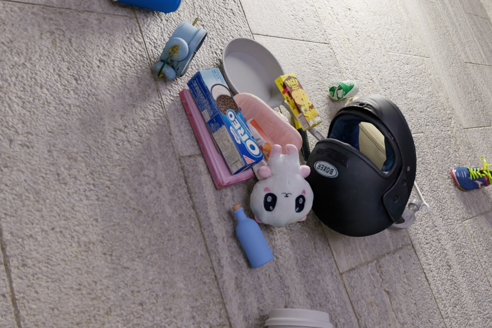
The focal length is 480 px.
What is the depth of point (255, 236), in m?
0.957
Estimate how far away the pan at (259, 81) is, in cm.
121.2
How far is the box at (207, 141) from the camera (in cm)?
104.3
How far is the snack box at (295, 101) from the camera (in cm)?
121.4
